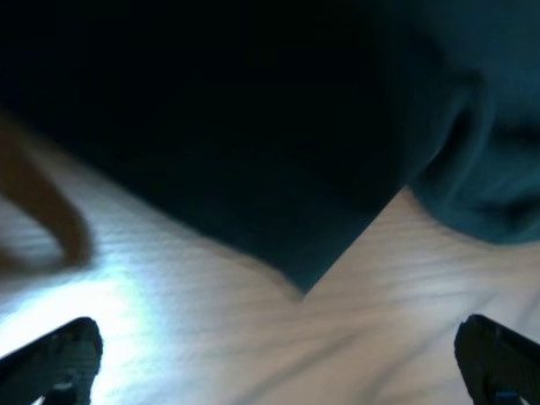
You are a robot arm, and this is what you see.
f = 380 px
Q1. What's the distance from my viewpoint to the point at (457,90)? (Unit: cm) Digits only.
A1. 15.8

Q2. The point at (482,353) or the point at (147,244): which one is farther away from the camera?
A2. point at (147,244)

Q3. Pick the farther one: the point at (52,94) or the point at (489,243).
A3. point at (489,243)

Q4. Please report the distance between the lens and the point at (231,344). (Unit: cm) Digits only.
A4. 14.6

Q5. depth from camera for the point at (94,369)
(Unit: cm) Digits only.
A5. 9.5

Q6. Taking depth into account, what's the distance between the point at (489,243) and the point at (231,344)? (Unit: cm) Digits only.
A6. 16.0

